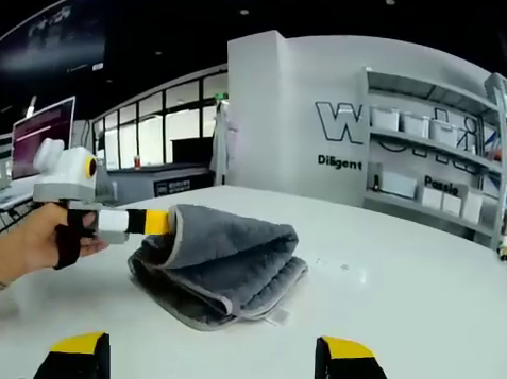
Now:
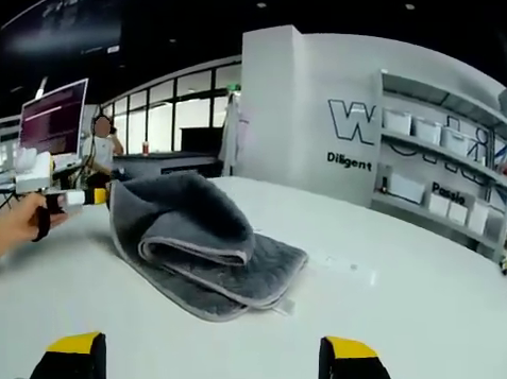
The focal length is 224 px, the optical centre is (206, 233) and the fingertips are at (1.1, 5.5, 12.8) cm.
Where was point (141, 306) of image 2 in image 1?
[140, 318]
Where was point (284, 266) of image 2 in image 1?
[278, 277]
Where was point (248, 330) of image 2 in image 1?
[243, 341]
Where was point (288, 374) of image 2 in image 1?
out of view
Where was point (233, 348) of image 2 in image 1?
[228, 359]
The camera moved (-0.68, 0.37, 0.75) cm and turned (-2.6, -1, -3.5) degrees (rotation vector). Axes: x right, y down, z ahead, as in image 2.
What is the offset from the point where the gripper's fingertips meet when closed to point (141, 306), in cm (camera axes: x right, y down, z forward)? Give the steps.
Match in image 1: (140, 318)
Lens distortion: small
Corrected for the turn = (140, 318) rotated by (2.6, 1, 3.5) degrees = (141, 302)
Disparity in y = 302 − 306 = -4 px, too small to triangulate
Depth ≈ 23.7 cm
Right of the camera ≈ -7.3 cm
Down from the camera ≈ 8.2 cm
From the fingertips = (right, down, depth) − fingertips = (-7.3, 8.2, 23.7) − (1.1, 5.5, 12.8) = (-8.4, 2.7, 10.9) cm
Between the fingers? no
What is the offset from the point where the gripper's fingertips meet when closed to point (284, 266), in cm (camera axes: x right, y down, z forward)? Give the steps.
Match in image 1: (278, 277)
Lens distortion: small
Corrected for the turn = (278, 277) rotated by (2.6, 1, 3.5) degrees = (279, 271)
Disparity in x = 279 − 284 = -5 px, too small to triangulate
Depth ≈ 27.8 cm
Right of the camera ≈ 10.2 cm
Down from the camera ≈ 4.3 cm
From the fingertips = (right, down, depth) − fingertips = (10.2, 4.3, 27.8) − (1.1, 5.5, 12.8) = (9.1, -1.2, 15.0) cm
Between the fingers? no
